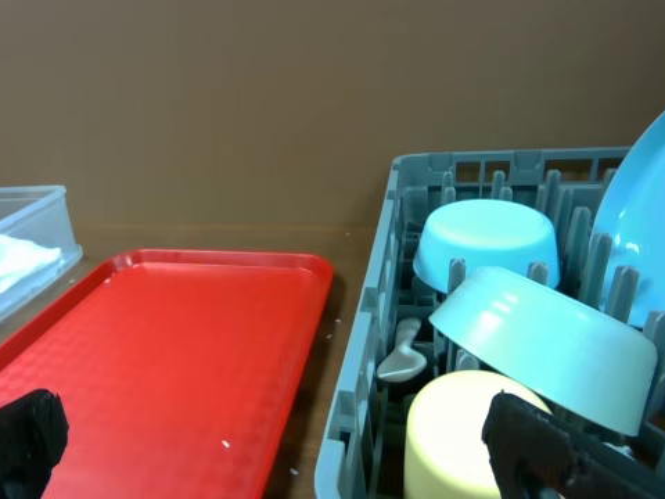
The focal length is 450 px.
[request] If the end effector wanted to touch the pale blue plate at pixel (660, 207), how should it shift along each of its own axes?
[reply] 12.3 in right; 1.9 in down; 10.8 in forward
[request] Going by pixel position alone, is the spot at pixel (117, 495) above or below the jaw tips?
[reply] Below
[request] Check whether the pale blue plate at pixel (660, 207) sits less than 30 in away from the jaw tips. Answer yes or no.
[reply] Yes
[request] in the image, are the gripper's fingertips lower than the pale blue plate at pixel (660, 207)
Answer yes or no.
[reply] Yes
